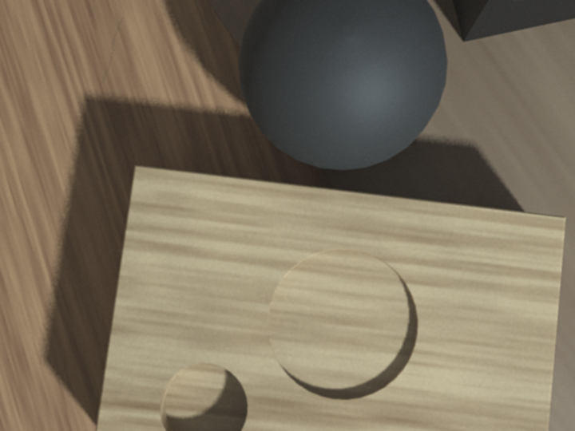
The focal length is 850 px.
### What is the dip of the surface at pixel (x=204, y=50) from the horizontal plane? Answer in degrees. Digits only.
0

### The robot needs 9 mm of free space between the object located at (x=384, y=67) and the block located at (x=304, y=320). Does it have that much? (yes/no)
no

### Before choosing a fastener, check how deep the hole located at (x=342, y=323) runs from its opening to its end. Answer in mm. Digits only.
3

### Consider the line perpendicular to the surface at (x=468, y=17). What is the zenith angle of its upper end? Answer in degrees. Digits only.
90

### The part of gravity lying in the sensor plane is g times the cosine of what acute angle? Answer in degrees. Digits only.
83

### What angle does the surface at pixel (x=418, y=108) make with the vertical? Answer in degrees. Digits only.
29

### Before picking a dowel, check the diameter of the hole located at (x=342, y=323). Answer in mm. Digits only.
42

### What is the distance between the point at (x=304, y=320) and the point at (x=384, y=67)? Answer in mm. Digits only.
74

